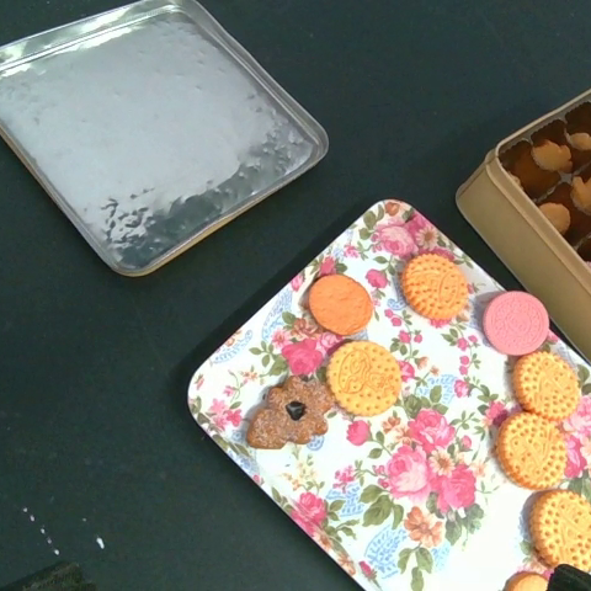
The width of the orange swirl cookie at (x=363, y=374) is five centimetres.
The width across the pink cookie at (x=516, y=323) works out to five centimetres.
